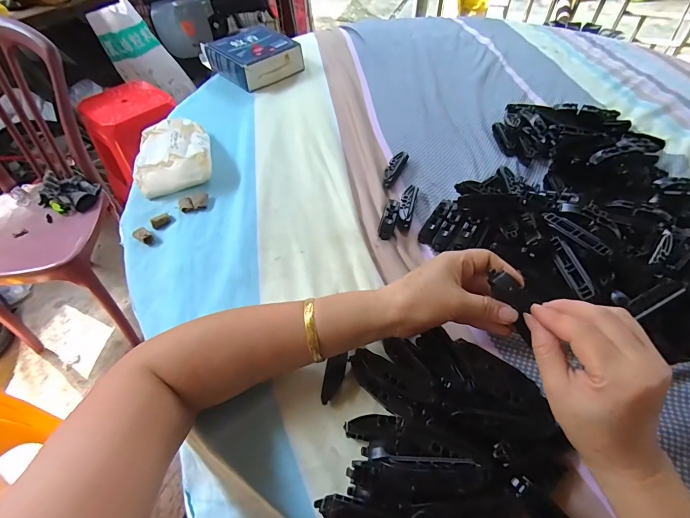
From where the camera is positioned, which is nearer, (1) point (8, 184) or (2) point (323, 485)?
(2) point (323, 485)

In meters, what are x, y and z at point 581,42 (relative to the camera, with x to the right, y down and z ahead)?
(0.567, -0.520, 0.853)

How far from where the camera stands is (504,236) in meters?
0.42

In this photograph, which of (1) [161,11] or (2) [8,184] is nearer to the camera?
(2) [8,184]

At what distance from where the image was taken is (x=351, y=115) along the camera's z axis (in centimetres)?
62.5

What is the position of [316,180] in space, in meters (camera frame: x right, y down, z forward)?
(-0.042, -0.114, 0.520)

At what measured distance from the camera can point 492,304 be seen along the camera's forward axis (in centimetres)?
29.0

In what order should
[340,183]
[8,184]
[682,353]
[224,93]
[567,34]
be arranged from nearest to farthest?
[682,353] → [340,183] → [224,93] → [567,34] → [8,184]

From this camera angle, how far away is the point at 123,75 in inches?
81.50

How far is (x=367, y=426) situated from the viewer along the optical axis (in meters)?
0.30

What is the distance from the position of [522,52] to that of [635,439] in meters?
0.85

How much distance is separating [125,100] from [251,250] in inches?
56.07

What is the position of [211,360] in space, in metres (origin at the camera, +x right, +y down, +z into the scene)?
(-0.107, 0.081, 0.285)

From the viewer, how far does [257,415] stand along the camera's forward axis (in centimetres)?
31.8

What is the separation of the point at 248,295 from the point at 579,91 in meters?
0.72

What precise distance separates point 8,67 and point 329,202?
118.9 cm

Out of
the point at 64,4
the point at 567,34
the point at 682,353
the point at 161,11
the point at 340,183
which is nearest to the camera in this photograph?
the point at 682,353

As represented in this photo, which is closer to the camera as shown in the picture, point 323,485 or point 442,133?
point 323,485

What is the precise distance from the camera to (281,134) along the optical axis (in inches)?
23.57

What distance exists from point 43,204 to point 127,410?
3.967ft

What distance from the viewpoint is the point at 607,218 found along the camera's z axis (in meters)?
0.40

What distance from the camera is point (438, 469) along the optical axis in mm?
253

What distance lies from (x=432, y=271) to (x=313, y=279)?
0.16 m
